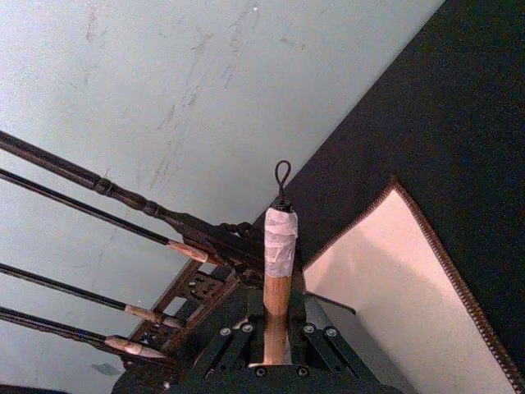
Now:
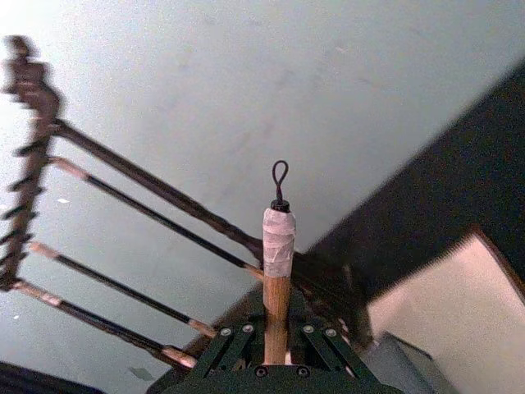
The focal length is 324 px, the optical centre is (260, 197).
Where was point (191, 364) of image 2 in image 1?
[137, 352]
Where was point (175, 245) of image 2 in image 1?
[116, 233]
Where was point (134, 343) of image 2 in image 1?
[74, 338]
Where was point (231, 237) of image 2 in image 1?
[149, 213]
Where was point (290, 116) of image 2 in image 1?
[213, 84]
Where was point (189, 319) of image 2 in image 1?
[125, 306]
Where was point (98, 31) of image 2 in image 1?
out of view
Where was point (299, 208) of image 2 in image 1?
[238, 182]
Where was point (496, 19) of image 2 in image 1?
out of view
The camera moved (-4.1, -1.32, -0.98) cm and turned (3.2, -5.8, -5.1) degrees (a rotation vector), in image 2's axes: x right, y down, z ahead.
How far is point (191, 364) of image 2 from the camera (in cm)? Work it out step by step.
Match in image 1: (137, 352)
Lens distortion: small
Without the rotation = (137, 352) rotated by (-3.2, 5.8, 5.1) degrees = (157, 359)
Parallax in x = 157 - 191 = -34 px
Pixels from centre = 157 - 260 = -103 px
Depth = (focal length · move right - pixels from centre · move ahead) / parallax = (324 · (-4.1) - (-103) · (-0.98)) / (-34) = (-1328.4 - 100.94) / (-34) = -1429.34 / (-34) = 42.0 cm
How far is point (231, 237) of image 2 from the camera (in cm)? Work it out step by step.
Match in image 1: (149, 213)
Lens distortion: small
Without the rotation = (149, 213) rotated by (-3.2, 5.8, 5.1) degrees = (182, 222)
Parallax in x = 182 - 231 = -49 px
Pixels from centre = 182 - 260 = -78 px
Depth = (focal length · move right - pixels from centre · move ahead) / parallax = (324 · (-4.1) - (-78) · (-0.98)) / (-49) = (-1328.4 - 76.44) / (-49) = -1404.84 / (-49) = 28.7 cm
